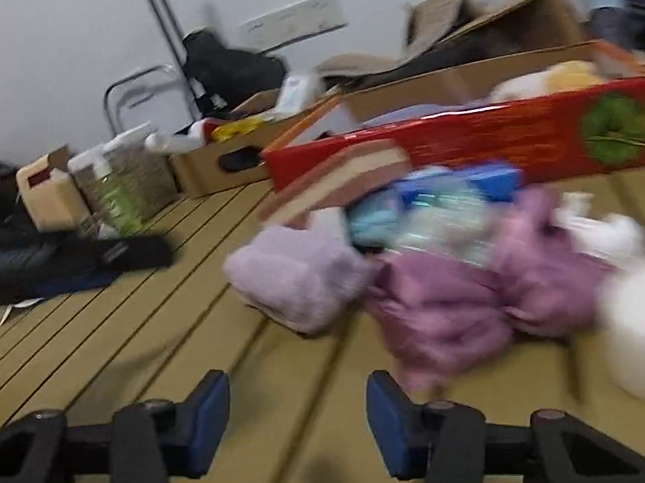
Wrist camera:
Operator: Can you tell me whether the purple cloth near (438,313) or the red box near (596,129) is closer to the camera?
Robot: purple cloth
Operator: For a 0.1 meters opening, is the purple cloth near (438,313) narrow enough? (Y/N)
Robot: Y
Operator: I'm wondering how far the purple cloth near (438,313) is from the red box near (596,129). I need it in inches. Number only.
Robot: 8.9
